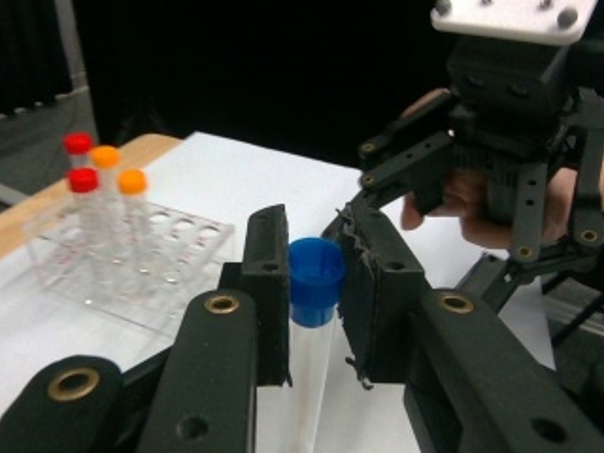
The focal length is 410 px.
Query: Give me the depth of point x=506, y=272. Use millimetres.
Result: 166 millimetres
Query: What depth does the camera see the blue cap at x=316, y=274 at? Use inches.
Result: 3.8 inches
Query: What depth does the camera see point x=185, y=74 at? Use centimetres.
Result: 121.6 centimetres
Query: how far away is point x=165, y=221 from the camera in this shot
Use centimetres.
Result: 33.9 centimetres
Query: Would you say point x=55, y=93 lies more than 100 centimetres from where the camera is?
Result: yes
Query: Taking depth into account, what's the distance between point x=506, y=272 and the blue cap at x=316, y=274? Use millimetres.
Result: 104 millimetres
